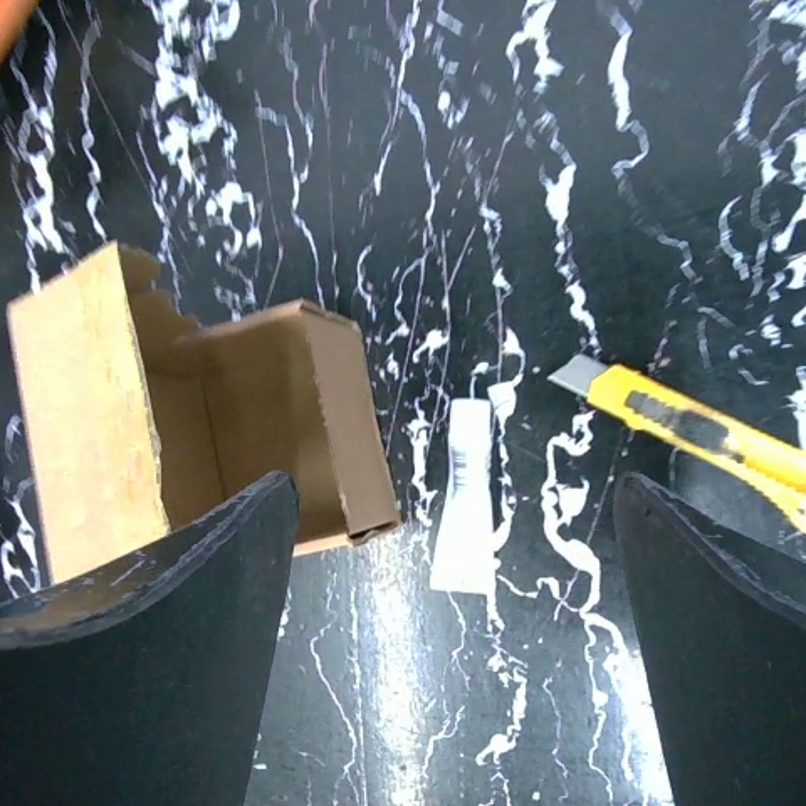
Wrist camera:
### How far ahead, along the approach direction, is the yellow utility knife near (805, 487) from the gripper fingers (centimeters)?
8.5

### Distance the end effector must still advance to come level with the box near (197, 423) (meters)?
0.139

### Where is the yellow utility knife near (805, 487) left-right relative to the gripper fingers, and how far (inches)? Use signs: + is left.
-6.2

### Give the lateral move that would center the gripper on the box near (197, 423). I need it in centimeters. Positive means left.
+14.2

